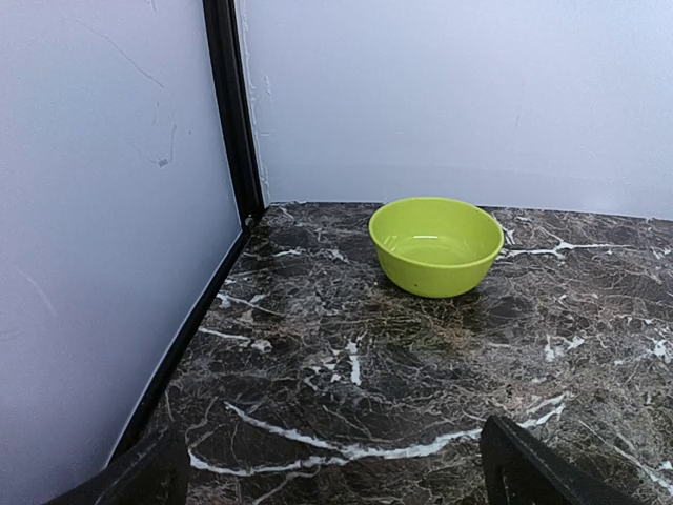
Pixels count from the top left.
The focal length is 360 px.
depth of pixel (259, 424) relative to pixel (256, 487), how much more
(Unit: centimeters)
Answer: 3.6 cm
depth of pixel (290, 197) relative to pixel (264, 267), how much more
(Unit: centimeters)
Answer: 15.2 cm
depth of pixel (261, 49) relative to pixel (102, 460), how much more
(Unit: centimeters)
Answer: 18.4 cm
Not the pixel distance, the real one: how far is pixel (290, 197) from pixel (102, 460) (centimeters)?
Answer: 39.8 cm
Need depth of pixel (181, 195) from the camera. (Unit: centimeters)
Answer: 35.2 cm
